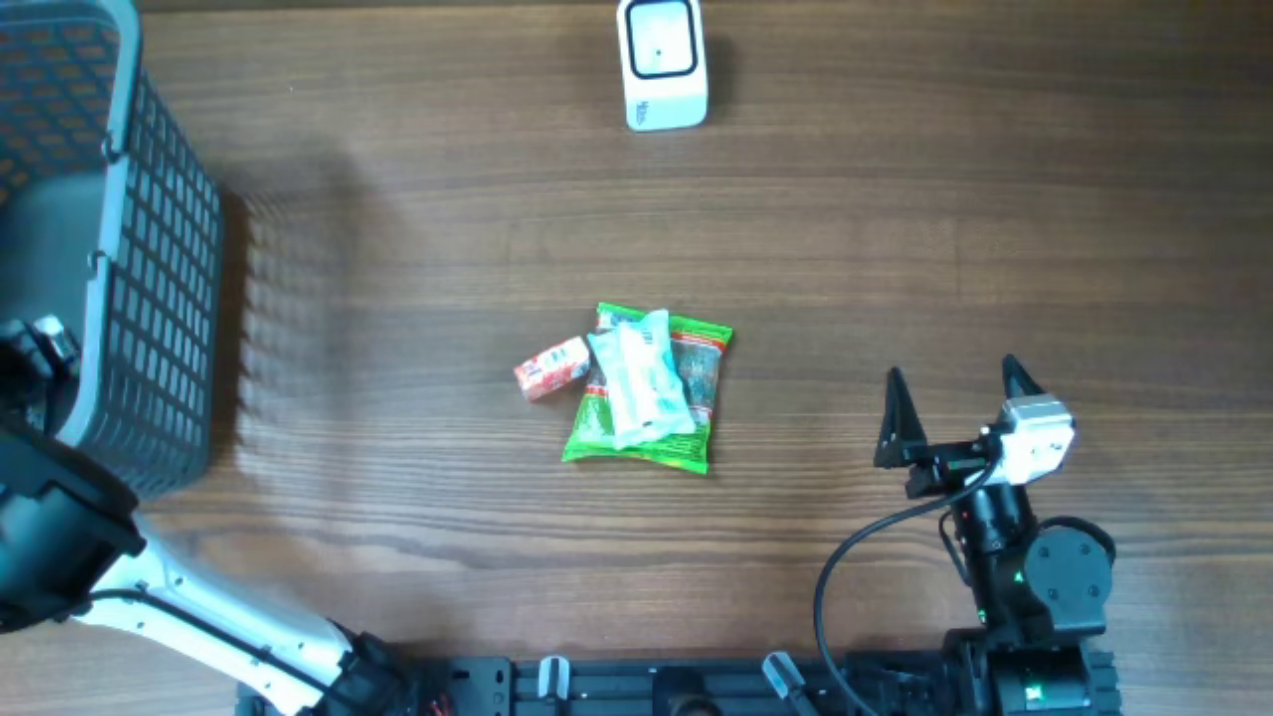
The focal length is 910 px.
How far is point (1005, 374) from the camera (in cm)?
75.2
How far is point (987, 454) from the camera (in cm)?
68.1
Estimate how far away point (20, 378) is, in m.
0.795
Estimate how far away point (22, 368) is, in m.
0.799
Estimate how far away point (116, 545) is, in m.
0.543
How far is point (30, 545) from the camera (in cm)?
51.6
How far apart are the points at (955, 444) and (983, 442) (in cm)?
2.2
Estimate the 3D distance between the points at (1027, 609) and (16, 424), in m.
0.642
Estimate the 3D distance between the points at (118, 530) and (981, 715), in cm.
58.2
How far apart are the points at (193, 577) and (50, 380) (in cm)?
33.4
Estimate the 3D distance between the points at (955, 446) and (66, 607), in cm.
60.0
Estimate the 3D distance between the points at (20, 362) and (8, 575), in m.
0.363
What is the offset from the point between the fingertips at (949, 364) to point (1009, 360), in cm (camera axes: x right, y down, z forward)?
4.8, -0.3, -0.1
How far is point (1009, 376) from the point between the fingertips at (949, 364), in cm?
5.1
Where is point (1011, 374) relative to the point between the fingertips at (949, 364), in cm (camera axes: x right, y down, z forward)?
5.1, 0.8, 0.2
